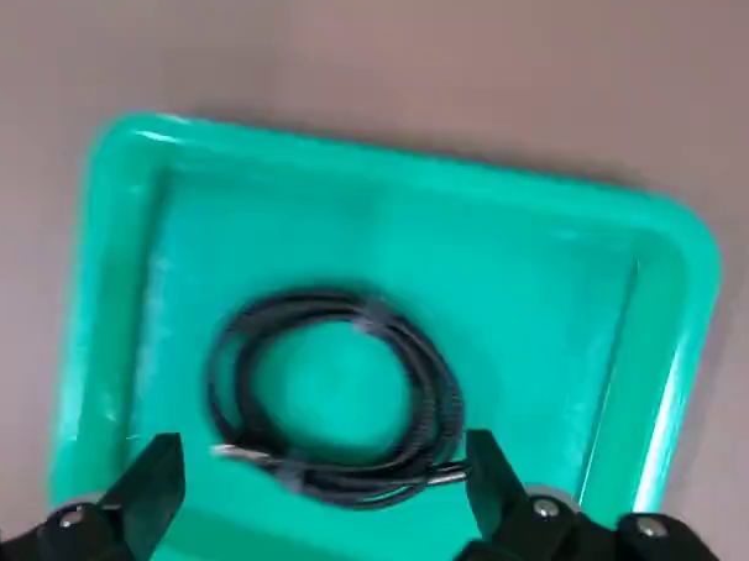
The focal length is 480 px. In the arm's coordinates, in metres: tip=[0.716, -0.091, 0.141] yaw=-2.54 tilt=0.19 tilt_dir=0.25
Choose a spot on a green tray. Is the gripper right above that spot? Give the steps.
Green tray: at (551, 289)
Where the gripper would land: (380, 345)
Offset right in the image ≈ 0.097 m
Offset up in the image ≈ 0.034 m
Image right, in the arm's axes = (cos(yaw), sin(yaw)) = (cos(-2.54), sin(-2.54)) = (-0.824, -0.566)
Image up, in the arm's axes = (-sin(yaw), cos(yaw)) = (0.566, -0.824)
Move = offset right * image right + offset up * image up = 0.097 * (-0.824, -0.566) + 0.034 * (0.566, -0.824) = (-0.061, -0.083) m
Goal = tip + move = (0.716, -0.091) + (-0.061, -0.083) = (0.655, -0.174) m
Distance to move = sqrt((-0.061)^2 + (-0.083)^2) = 0.103 m
Lined up (within 0.02 m)? 0.103 >= 0.02, so no
